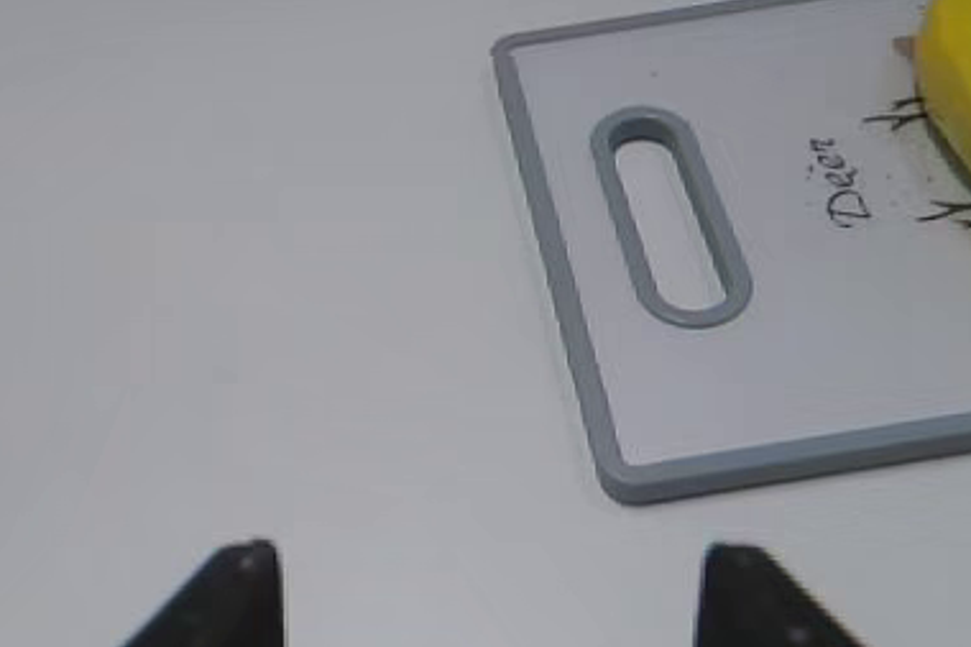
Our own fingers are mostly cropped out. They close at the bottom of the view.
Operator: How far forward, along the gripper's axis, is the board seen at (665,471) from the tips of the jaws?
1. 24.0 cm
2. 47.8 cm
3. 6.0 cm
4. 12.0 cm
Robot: 1
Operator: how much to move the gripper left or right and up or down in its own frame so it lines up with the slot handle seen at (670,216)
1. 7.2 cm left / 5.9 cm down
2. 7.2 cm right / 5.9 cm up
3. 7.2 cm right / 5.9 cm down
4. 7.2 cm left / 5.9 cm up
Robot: 3
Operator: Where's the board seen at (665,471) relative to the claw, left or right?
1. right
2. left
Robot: 1
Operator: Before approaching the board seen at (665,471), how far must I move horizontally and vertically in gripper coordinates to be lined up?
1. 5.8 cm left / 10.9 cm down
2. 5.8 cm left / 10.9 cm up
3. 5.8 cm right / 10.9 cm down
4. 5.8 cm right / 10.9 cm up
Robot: 3
